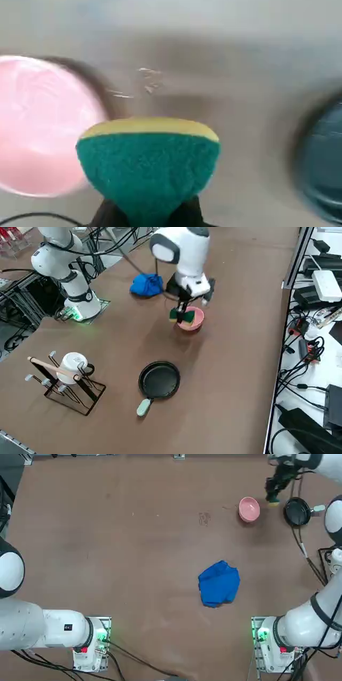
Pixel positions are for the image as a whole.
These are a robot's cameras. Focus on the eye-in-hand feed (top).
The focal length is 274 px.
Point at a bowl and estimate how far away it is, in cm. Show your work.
Pixel: (22, 125)
Edges: (2, 188), (37, 60)
Apparent span = sqrt((37 - 2)^2 + (188 - 60)^2) = 133 px
Real span ≈ 13.1 cm
Depth = focal length * real span / apparent span = 274 * 13.1 / 133 = 27.0 cm
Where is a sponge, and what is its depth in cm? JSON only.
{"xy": [148, 170], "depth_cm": 12.1}
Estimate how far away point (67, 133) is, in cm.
27.7
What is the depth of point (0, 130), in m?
0.27
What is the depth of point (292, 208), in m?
0.32
